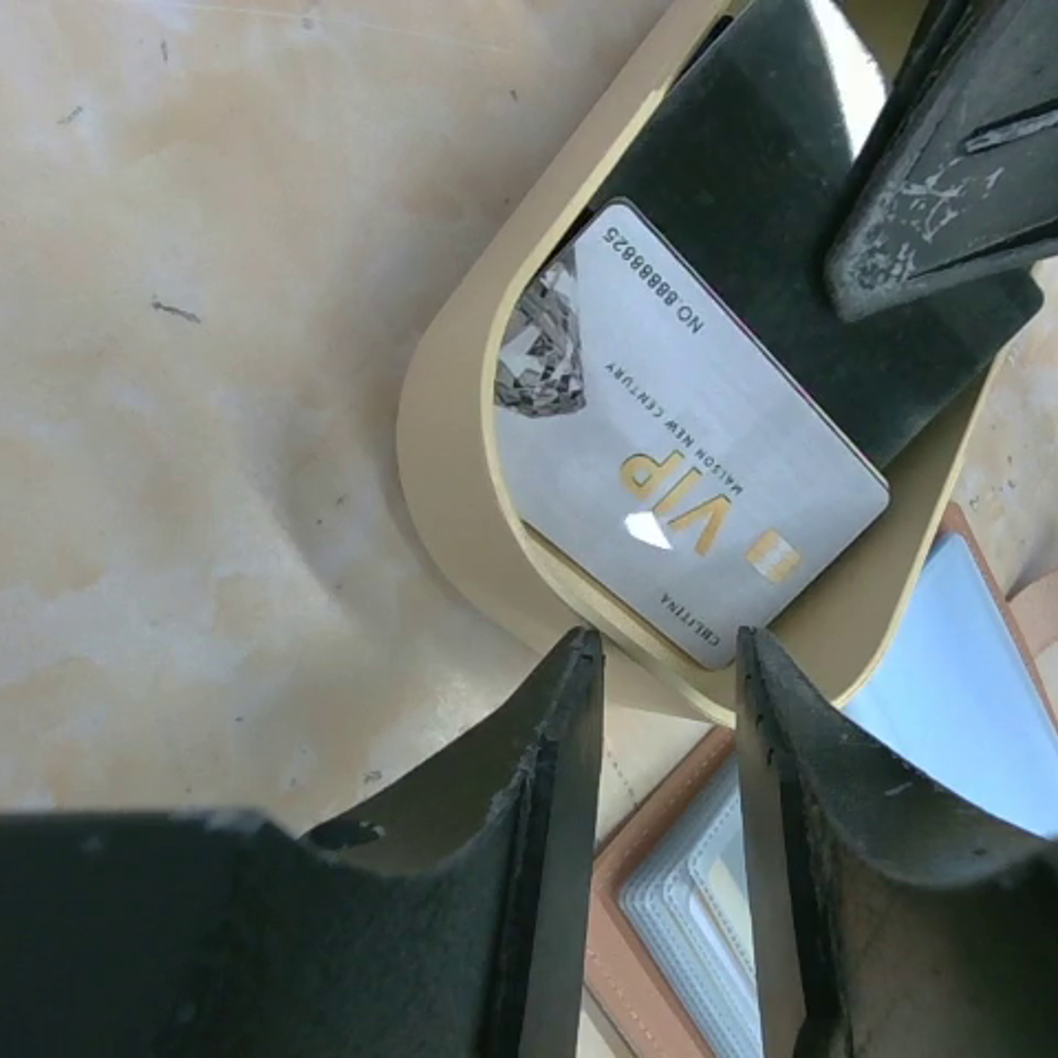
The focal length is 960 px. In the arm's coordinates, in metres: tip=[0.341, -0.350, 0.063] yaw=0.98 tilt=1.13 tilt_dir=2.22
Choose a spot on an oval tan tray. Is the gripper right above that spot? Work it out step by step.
Oval tan tray: at (512, 574)
Spot straight below the gripper: (647, 654)
Error right in the image ≈ -0.021 m
Error up in the image ≈ 0.012 m
Image right, in the arm's axes = (cos(yaw), sin(yaw)) = (cos(0.98), sin(0.98)) = (0.557, 0.830)
Image up, in the arm's axes = (-sin(yaw), cos(yaw)) = (-0.830, 0.557)
Move = error right · image right + error up · image up = -0.021 · (0.557, 0.830) + 0.012 · (-0.830, 0.557) = (-0.022, -0.011) m
Goal = tip + move = (0.341, -0.350) + (-0.022, -0.011) = (0.319, -0.361) m
Length of the move = √((-0.022)² + (-0.011)²) = 0.025 m
Lined up (within 0.02 m)? 0.025 ≥ 0.02, so no
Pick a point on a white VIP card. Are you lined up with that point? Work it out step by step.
White VIP card: at (688, 474)
Spot straight below the gripper: (647, 654)
Error right in the image ≈ 0.021 m
Error up in the image ≈ 0.036 m
Image right, in the arm's axes = (cos(yaw), sin(yaw)) = (cos(0.98), sin(0.98)) = (0.557, 0.830)
Image up, in the arm's axes = (-sin(yaw), cos(yaw)) = (-0.830, 0.557)
Move = error right · image right + error up · image up = 0.021 · (0.557, 0.830) + 0.036 · (-0.830, 0.557) = (-0.018, 0.037) m
Goal = tip + move = (0.341, -0.350) + (-0.018, 0.037) = (0.323, -0.313) m
Length of the move = √((-0.018)² + 0.037²) = 0.041 m
Lined up (within 0.02 m)? 0.041 ≥ 0.02, so no
